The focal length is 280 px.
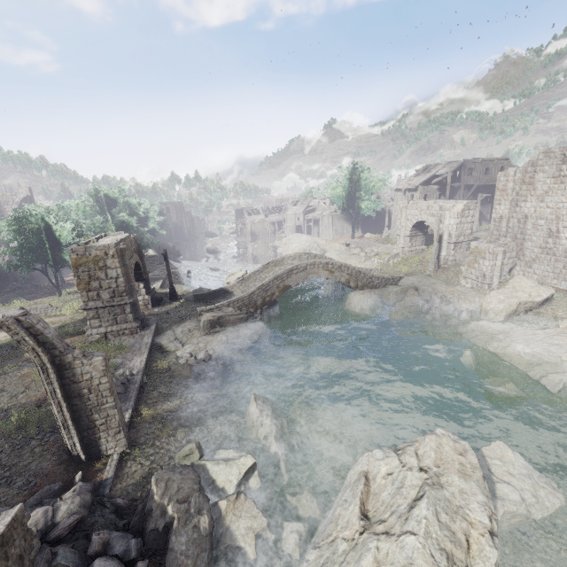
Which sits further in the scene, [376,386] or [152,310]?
[152,310]

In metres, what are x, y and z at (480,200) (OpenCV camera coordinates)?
(25.23, -10.60, 36.28)

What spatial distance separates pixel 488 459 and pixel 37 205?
44.3 metres

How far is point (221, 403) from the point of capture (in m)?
13.9

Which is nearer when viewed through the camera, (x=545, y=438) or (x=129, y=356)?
(x=545, y=438)

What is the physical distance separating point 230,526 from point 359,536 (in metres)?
3.62

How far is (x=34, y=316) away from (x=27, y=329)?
17.4 inches

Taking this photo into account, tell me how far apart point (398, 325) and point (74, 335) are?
75.4 ft

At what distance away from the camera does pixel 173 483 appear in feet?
27.6

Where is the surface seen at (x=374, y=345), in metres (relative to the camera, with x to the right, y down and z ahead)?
(6.41, 4.41, 20.02)

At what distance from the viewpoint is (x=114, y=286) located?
706 inches

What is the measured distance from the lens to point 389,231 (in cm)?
4794

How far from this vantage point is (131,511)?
8.20 m

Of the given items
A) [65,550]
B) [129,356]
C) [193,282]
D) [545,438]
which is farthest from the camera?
[193,282]

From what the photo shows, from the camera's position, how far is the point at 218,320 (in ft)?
68.9

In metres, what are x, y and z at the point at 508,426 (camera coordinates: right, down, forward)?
(9.89, 6.28, 12.44)

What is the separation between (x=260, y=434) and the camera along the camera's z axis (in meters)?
12.1

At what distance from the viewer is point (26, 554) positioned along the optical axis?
233 inches

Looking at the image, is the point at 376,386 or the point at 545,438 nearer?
the point at 545,438

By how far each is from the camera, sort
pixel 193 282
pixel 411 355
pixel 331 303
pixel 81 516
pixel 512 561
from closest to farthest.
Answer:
pixel 81 516
pixel 512 561
pixel 411 355
pixel 331 303
pixel 193 282

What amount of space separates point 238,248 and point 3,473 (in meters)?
70.3

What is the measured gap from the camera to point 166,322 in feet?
70.7

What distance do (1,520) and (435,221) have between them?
1330 inches
